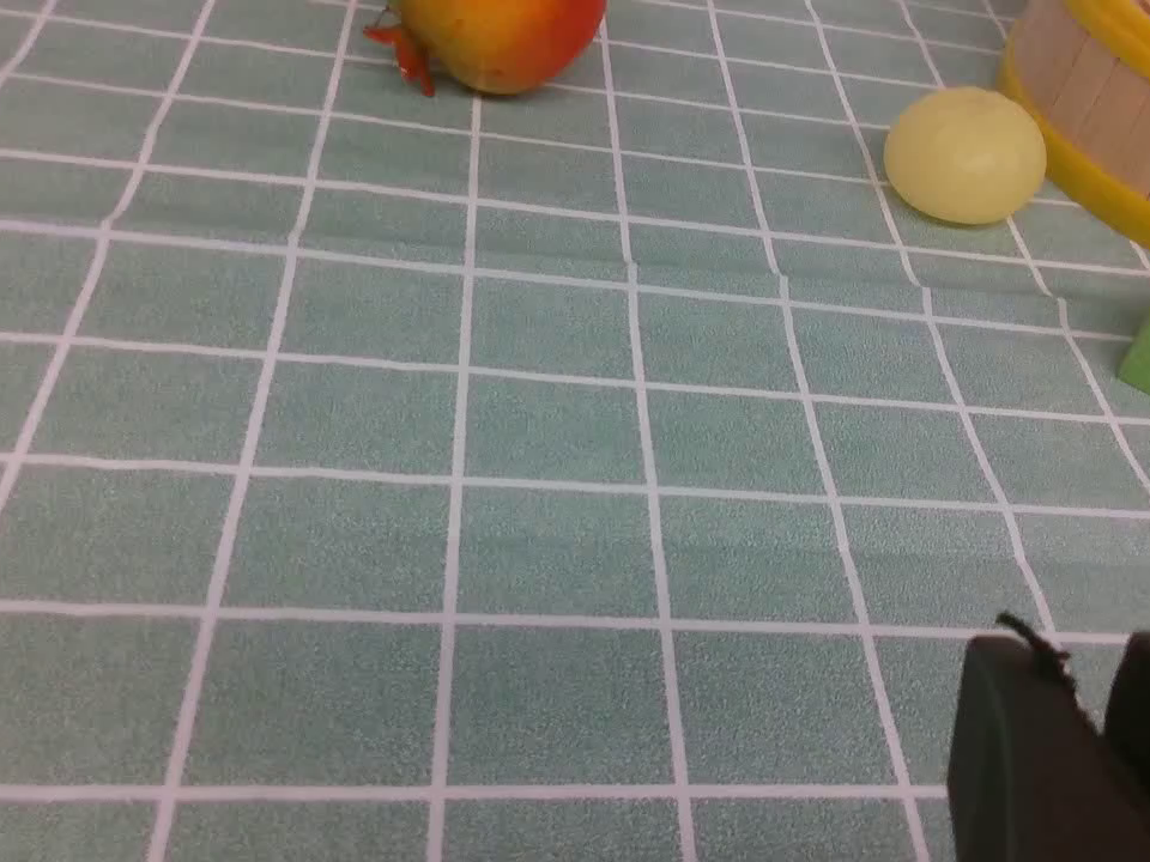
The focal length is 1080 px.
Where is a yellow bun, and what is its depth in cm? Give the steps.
Location: (963, 156)
Edge pixels: (883, 156), (1046, 156)
Apparent size = 1046 - 883 = 163 px
True size ≈ 5.6 cm
Distance = focal length × true size / apparent size = 1080 × 5.6 / 163 = 37.1 cm
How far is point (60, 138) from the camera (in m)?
0.317
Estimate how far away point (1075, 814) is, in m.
0.085
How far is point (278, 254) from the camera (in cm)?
30.1
